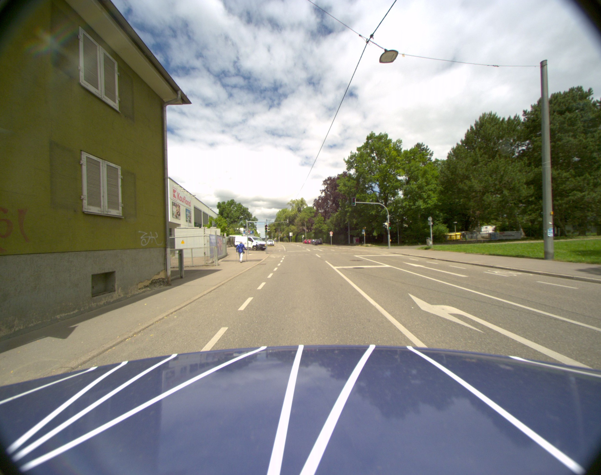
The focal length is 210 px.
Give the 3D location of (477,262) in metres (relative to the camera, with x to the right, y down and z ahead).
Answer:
(9.65, 1.26, 11.60)

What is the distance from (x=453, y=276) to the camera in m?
8.40

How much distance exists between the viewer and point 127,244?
5.73 meters

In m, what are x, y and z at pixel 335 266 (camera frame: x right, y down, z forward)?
(1.95, 1.52, 12.09)

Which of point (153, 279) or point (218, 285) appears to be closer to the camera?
point (153, 279)

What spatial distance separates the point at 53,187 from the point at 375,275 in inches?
377

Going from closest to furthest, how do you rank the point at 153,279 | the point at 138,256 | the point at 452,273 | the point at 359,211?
the point at 138,256 < the point at 153,279 < the point at 452,273 < the point at 359,211

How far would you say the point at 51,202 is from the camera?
4.00 meters

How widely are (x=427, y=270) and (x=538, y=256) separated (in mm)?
7495

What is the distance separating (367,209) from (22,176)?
35770 millimetres

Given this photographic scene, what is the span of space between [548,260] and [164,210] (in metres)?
17.5

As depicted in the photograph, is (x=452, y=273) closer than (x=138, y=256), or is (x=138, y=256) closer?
(x=138, y=256)

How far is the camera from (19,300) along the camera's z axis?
3.53 metres

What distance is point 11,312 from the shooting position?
135 inches

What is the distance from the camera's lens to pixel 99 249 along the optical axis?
4.92 metres

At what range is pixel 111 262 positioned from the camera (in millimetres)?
5214

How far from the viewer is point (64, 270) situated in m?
4.18

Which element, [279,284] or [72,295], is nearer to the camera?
[72,295]

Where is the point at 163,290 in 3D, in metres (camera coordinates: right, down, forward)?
(-4.63, 1.70, 7.06)

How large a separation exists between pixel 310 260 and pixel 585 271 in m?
12.7

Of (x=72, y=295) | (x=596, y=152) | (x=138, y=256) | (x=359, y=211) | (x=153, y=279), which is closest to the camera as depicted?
(x=72, y=295)

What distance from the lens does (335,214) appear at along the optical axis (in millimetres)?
49357

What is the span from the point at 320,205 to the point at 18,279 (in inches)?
2238
